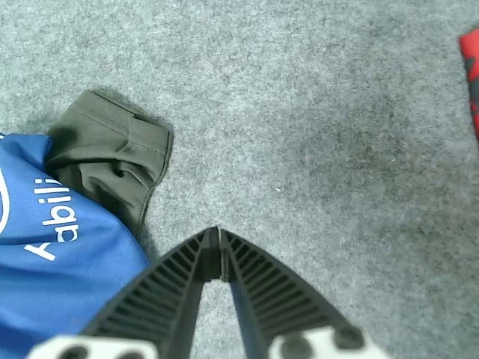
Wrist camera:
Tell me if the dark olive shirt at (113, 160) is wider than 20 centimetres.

no

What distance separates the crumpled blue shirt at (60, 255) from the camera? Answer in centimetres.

20.1

